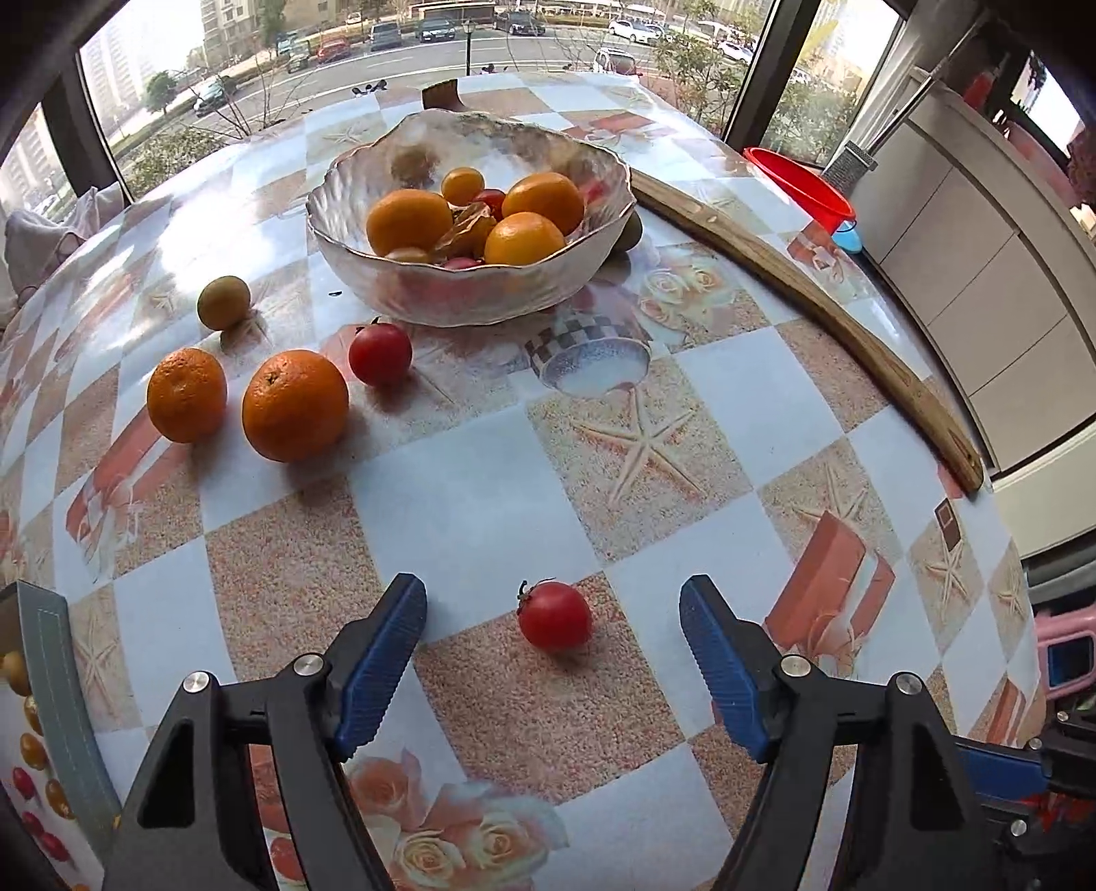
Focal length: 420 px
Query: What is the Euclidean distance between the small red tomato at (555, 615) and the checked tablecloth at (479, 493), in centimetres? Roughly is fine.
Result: 5
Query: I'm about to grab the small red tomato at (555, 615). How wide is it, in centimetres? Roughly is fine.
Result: 2
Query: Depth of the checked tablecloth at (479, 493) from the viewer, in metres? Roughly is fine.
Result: 0.13
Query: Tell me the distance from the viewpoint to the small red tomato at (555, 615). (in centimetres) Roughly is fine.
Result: 11
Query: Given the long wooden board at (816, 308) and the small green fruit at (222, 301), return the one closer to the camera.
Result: small green fruit
